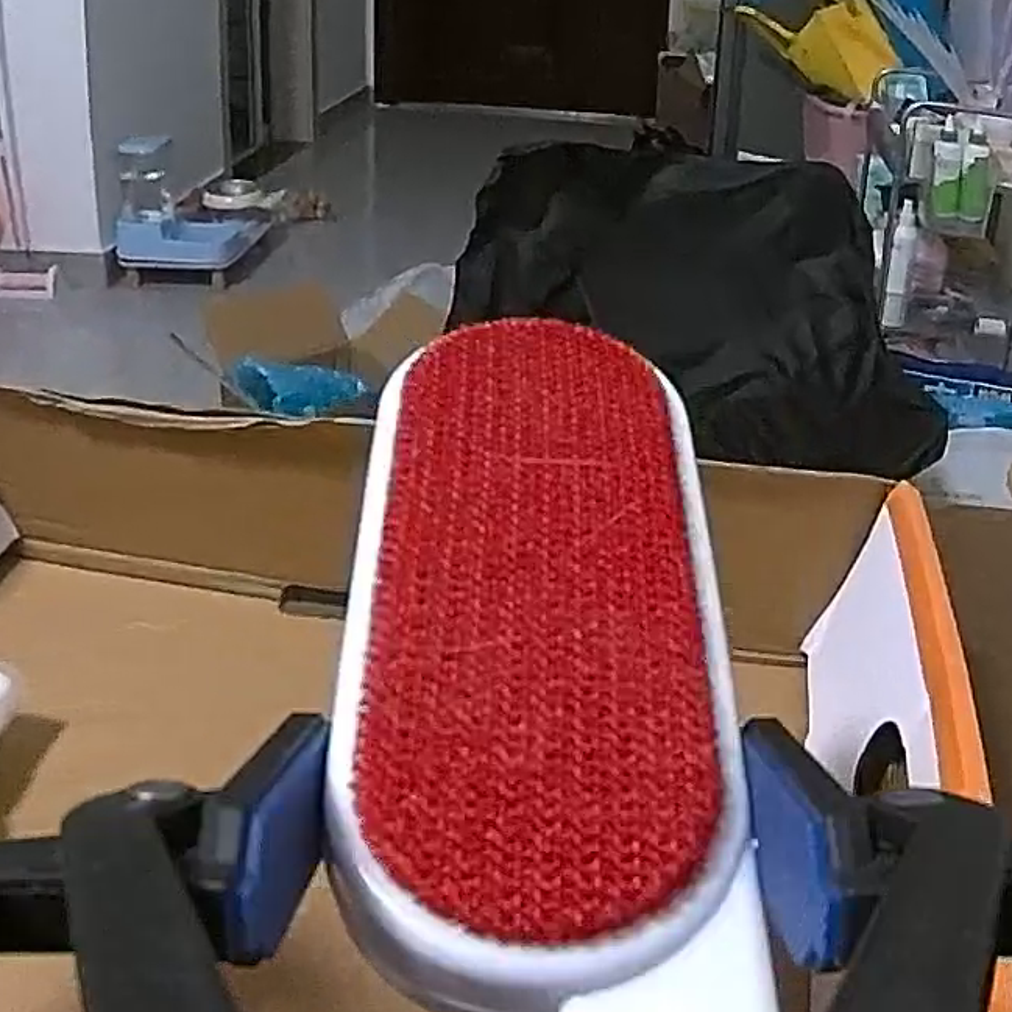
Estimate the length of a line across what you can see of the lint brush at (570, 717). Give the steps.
Physical span ≈ 4.8 cm
Edge pixels: (329, 750), (734, 695)
Apparent span = sqrt((734 - 329)^2 + (750 - 695)^2) = 409 px
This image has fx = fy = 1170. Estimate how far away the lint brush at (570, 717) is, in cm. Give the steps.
Depth = focal length * physical span / apparent span = 1170 * 4.8 / 409 = 13.7 cm
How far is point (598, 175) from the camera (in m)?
1.403
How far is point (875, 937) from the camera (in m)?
0.074
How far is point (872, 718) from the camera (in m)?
0.284
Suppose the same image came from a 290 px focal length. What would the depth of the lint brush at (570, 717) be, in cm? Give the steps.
Depth = focal length * physical span / apparent span = 290 * 4.8 / 409 = 3.4 cm
